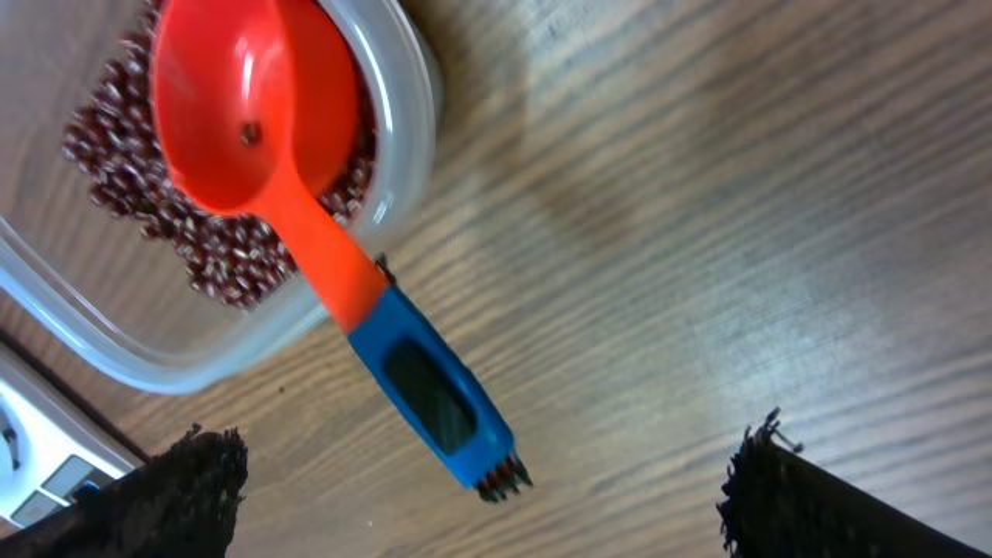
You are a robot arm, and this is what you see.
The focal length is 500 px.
> Compute the distance along the gripper's forward axis from the finger tips to the orange scoop located at [253, 70].
Options: 8.6 centimetres | 17.2 centimetres
8.6 centimetres
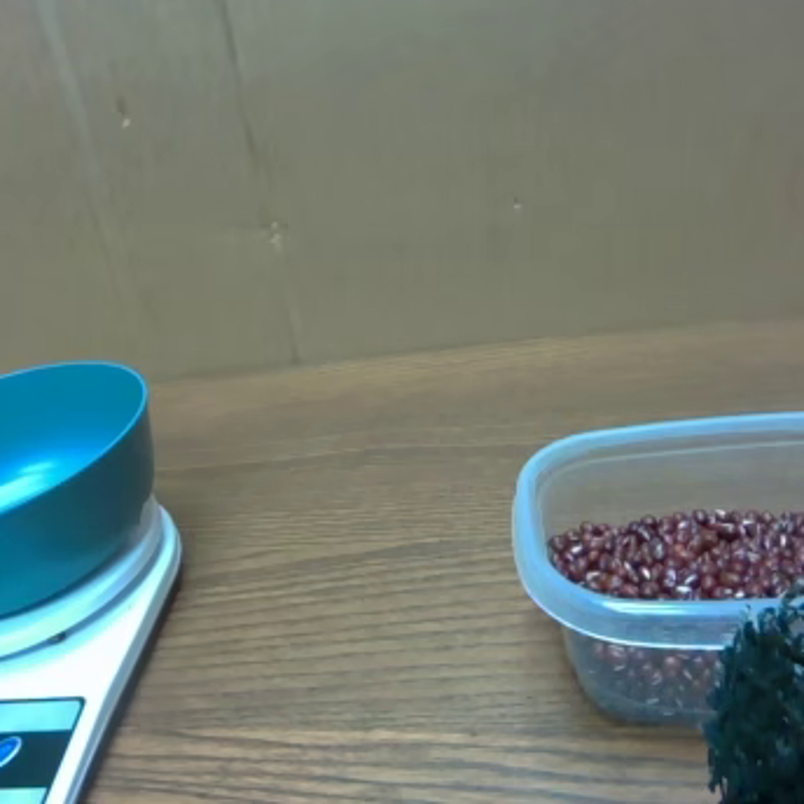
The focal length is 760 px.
> Compute the distance along the gripper's forward axis from the finger tips to the blue bowl located at [40, 515].
Options: 32.7 centimetres | 19.5 centimetres
19.5 centimetres
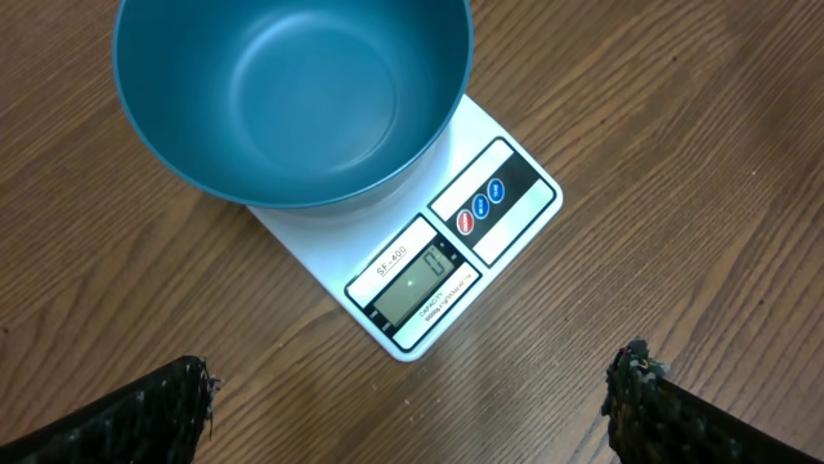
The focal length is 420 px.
> Compute the distance along the gripper's forward axis from the finger tips to the white scale located at [407, 255].
Options: 15.4 centimetres | 70.7 centimetres | 42.5 centimetres | 25.6 centimetres
15.4 centimetres
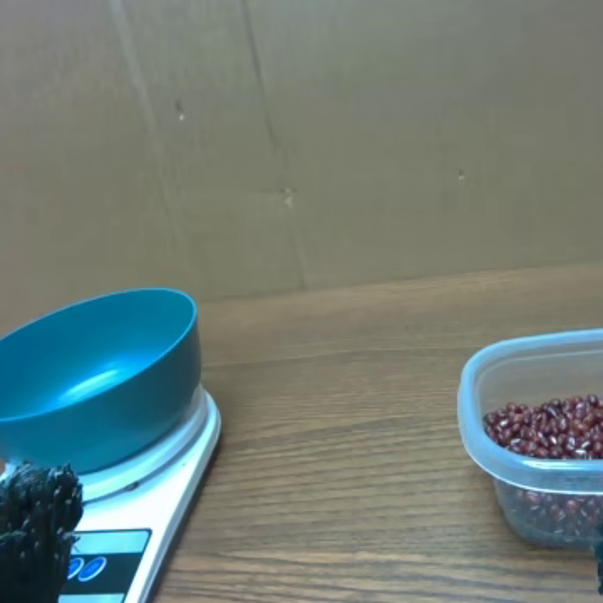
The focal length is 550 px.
> Compute the distance along the gripper's forward axis from the finger tips to the white scale located at [138, 493].
Options: 8.9 centimetres | 19.0 centimetres | 4.1 centimetres | 40.9 centimetres
19.0 centimetres
